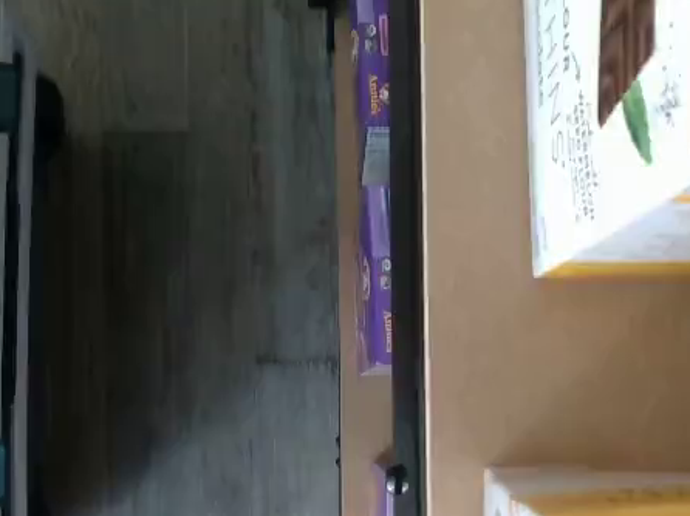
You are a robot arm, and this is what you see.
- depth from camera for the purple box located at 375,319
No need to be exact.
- around 28 inches
